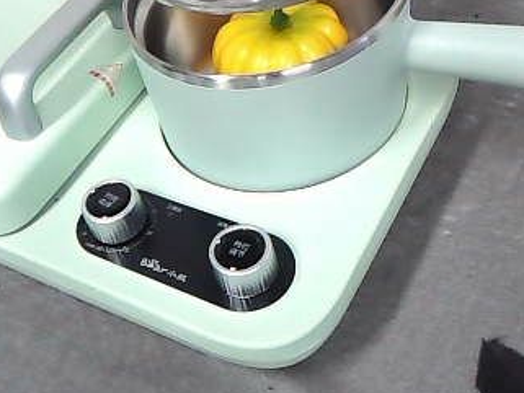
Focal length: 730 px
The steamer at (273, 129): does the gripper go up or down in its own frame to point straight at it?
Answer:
down
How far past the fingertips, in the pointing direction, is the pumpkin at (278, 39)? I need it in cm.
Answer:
32.8
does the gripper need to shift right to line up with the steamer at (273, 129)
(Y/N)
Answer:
Y
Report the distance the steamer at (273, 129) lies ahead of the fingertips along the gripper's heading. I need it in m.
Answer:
0.261
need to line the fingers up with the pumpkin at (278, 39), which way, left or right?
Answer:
right
